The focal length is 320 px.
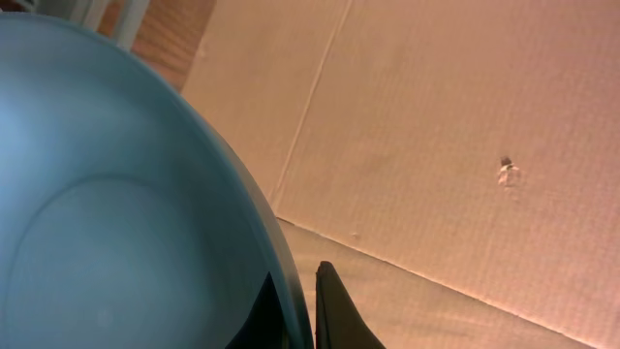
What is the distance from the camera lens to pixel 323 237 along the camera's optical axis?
0.316 metres

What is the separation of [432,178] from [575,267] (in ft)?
0.421

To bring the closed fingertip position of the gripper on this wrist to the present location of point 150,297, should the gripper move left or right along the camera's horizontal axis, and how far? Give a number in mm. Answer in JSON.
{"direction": "left", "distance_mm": 75}

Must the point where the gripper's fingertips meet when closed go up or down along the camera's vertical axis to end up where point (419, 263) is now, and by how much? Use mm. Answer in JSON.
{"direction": "down", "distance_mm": 47}

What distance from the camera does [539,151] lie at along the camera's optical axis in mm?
267

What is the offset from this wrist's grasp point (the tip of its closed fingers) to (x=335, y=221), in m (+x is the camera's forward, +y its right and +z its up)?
(0.220, 0.029, -0.014)

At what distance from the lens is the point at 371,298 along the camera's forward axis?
295mm

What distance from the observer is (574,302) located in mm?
247

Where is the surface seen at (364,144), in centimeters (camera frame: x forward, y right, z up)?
(31.4, 5.7, 2.8)

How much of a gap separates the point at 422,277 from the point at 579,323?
0.118 metres

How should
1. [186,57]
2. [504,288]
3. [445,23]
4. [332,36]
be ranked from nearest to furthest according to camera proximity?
[504,288], [445,23], [332,36], [186,57]

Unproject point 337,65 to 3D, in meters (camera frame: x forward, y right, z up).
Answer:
(0.334, 0.032, 0.114)

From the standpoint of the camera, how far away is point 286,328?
0.067 meters

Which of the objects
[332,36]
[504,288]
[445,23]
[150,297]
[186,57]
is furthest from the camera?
[186,57]

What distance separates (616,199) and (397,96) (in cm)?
19.4

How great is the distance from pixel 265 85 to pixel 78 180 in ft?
0.761

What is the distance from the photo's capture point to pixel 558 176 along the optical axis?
261 mm

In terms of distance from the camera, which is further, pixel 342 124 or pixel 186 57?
pixel 186 57

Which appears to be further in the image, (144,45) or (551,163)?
(144,45)

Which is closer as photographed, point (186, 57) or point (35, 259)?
point (35, 259)

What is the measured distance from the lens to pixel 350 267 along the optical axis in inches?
12.00

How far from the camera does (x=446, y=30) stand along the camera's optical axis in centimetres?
30.4

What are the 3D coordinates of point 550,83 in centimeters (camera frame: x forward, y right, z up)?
(27.2, 21.3, 7.8)

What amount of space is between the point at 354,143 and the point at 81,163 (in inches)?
9.00

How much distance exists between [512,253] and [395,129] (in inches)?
5.82

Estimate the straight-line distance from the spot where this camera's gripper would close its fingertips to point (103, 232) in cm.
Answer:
12.0

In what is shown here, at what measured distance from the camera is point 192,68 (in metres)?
0.391
